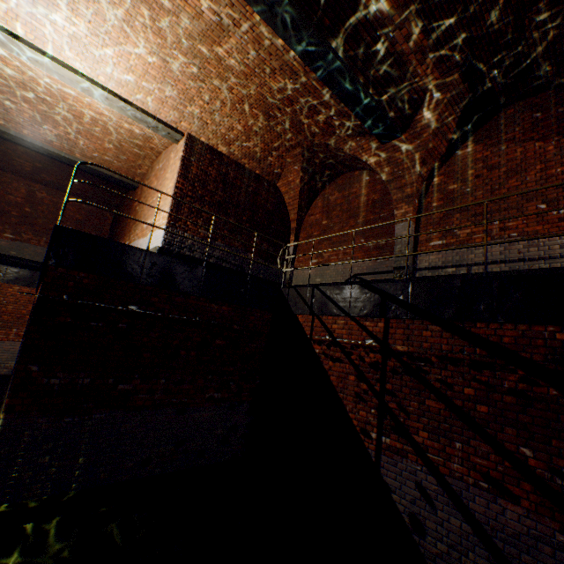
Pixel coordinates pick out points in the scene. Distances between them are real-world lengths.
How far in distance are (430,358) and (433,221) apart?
427cm

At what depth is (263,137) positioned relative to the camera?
8875 millimetres

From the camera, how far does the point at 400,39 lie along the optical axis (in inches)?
216

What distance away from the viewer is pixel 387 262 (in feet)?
26.8

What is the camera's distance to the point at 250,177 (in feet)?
33.5

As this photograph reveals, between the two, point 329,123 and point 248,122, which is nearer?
point 329,123

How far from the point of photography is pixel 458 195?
7105 millimetres

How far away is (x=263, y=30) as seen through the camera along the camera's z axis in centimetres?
554

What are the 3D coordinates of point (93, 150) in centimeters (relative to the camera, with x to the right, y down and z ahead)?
(-714, -500, 1070)

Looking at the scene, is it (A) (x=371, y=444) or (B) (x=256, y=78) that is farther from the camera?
(B) (x=256, y=78)

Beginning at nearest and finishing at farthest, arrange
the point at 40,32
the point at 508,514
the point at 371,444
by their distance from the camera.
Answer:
the point at 508,514 < the point at 371,444 < the point at 40,32

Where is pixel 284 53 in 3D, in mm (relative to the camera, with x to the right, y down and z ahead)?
(46, -4815, 5938)

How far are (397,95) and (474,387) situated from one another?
637cm

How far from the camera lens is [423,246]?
7.47 meters

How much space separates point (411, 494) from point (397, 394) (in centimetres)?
146

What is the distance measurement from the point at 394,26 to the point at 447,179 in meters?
3.72

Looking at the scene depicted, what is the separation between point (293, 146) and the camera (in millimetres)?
9172

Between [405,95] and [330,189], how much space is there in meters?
4.26

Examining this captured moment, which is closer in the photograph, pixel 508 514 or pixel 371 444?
pixel 508 514

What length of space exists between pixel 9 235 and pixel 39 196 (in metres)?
2.35

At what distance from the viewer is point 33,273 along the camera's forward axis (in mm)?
11945

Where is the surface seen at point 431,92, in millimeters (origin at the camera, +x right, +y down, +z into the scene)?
(3439, -4352, 6492)

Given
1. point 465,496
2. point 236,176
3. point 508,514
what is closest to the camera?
point 508,514
